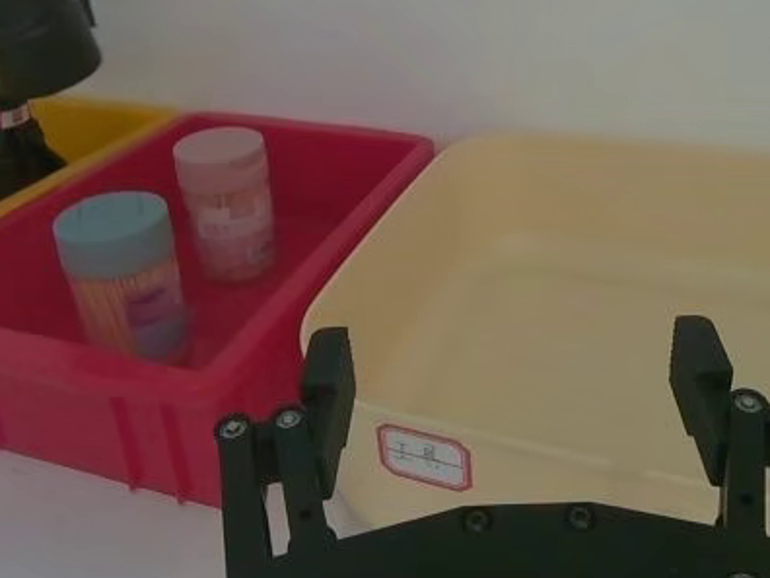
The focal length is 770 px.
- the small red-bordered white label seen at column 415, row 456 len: 3 centimetres
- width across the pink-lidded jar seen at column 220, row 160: 4 centimetres
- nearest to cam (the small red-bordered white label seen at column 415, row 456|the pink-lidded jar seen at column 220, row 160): the small red-bordered white label
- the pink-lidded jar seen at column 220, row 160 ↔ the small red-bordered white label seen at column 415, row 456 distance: 23 centimetres
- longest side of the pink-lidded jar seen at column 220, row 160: 9 centimetres
